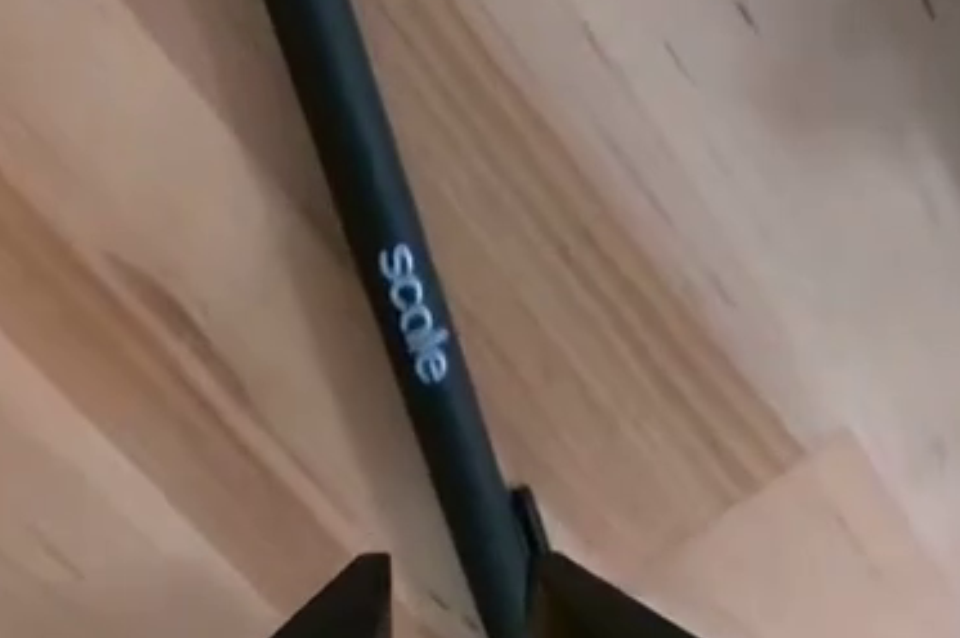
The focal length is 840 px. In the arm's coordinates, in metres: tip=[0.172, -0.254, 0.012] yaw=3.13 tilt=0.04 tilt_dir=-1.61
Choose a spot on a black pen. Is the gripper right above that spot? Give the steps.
Black pen: pixel (433, 351)
Where the gripper would land: (457, 520)
Offset right in the picture ≈ -0.004 m
Offset up in the picture ≈ 0.027 m
Picture right, in the arm's axes = (cos(yaw), sin(yaw)) = (cos(3.13), sin(3.13)) = (-1.000, 0.012)
Picture up, in the arm's axes = (-sin(yaw), cos(yaw)) = (-0.012, -1.000)
Move = offset right × picture right + offset up × picture up = -0.004 × (-1.000, 0.012) + 0.027 × (-0.012, -1.000) = (0.004, -0.027) m
Goal = tip + move = (0.172, -0.254) + (0.004, -0.027) = (0.176, -0.281) m
Distance to move = √(0.004² + (-0.027)²) = 0.027 m
Lined up (within 0.02 m)? 0.027 ≥ 0.02, so no
